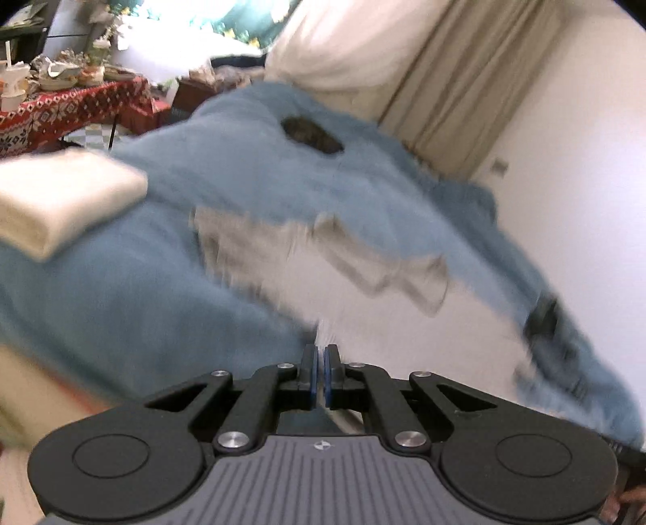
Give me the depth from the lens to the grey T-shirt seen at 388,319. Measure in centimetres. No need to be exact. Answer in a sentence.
In this image, the depth of the grey T-shirt seen at 388,319 is roughly 39 cm.
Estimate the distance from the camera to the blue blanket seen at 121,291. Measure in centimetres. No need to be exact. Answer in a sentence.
The distance from the camera to the blue blanket seen at 121,291 is 18 cm.
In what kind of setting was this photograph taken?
The photograph was taken indoors, in what appears to be a bedroom.
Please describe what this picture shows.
A black gripper is positioned before a bed with blue bedding, on which a light grey garment, a dark item and a folded cream-coloured cloth lie, while a table with a red patterned cloth stands in the background.
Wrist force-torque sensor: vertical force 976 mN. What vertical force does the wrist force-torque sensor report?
976 mN
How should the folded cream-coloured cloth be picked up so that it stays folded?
Grip all layers together and lift gently.
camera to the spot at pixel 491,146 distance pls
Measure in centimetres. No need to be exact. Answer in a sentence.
Relative to the camera, the spot at pixel 491,146 sits at a depth of 177 cm.
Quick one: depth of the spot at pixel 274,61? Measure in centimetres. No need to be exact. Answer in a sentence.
Seen from the camera, the spot at pixel 274,61 lies at a depth of 150 cm.
